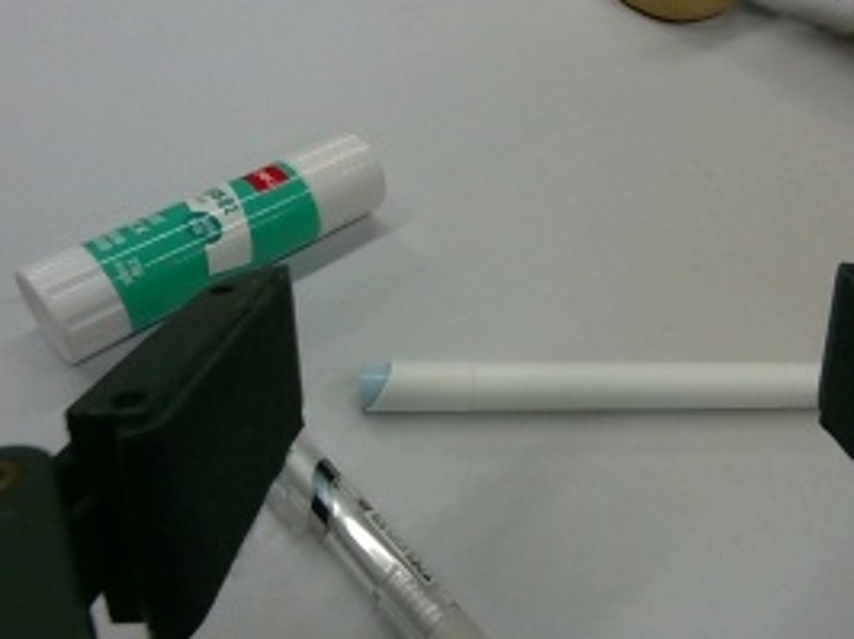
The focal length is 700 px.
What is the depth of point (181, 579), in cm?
6.6
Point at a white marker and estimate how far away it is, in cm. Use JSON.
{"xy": [592, 386], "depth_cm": 18.4}
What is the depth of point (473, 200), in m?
0.242
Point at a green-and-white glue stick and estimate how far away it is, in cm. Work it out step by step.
Location: (200, 242)
Endpoints: (39, 321), (372, 154)
Size in pixels = √((372 - 39)² + (321 - 154)²) = 373 px
Real size ≈ 9.6 cm
Distance = focal length · real size / size in pixels = 700 · 9.6 / 373 = 18.0 cm
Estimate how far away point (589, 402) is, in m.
0.184
